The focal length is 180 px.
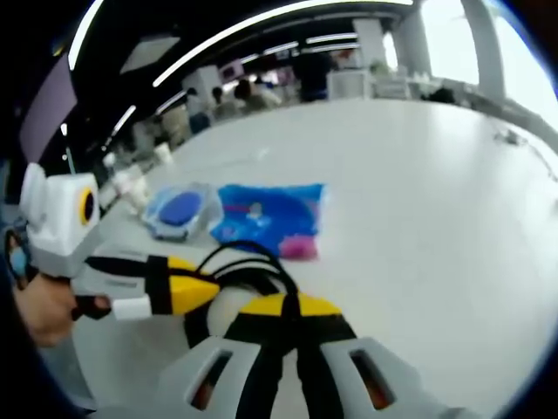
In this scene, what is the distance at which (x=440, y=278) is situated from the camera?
4.33 inches

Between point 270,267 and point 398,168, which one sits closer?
point 270,267

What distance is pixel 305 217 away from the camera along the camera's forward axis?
18.4 centimetres

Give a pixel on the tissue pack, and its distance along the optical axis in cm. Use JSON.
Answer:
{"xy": [270, 217], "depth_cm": 20.4}

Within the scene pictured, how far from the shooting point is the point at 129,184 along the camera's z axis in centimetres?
32.5

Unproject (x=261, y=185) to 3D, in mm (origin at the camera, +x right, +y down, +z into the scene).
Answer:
(-42, -43, 289)

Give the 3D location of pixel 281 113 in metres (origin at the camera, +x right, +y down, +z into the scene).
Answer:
(-0.028, -0.438, 0.738)

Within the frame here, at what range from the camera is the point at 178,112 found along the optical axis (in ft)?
13.322

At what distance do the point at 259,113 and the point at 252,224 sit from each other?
2505 mm

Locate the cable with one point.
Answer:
(240, 266)

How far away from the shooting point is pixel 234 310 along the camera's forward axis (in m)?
0.143

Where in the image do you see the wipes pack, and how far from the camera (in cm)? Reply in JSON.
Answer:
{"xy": [178, 209], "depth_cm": 28.0}

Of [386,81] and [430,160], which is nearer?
[430,160]

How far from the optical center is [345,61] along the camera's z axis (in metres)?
3.649

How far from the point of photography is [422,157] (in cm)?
24.3

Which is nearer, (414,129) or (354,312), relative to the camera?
(354,312)

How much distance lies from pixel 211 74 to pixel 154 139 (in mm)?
2612

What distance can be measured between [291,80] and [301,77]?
2.729 ft

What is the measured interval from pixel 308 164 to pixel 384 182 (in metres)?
0.131

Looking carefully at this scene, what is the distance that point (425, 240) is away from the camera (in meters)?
0.141
